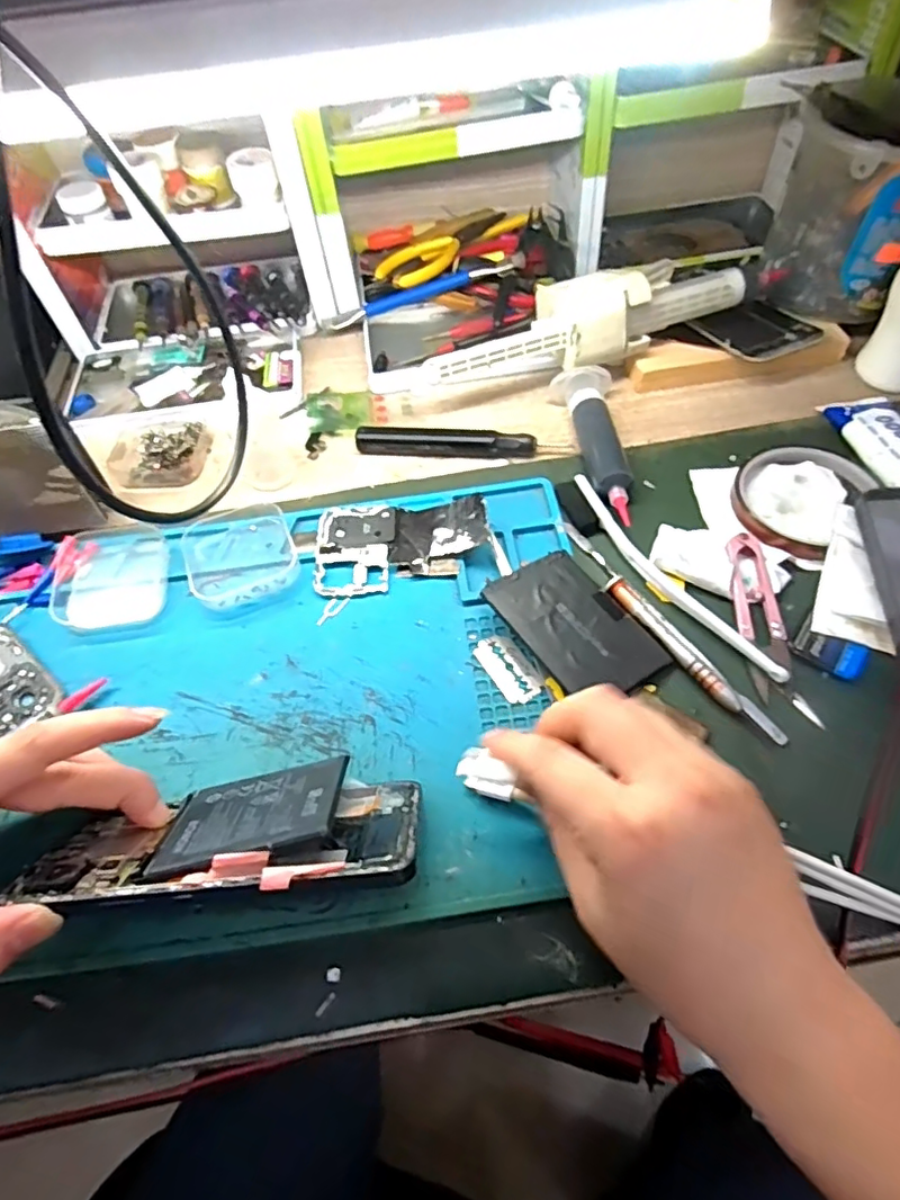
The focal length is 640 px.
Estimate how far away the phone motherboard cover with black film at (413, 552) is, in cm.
38.9
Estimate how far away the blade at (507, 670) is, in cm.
34.2
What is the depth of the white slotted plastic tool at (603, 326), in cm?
46.3
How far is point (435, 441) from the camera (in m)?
0.44
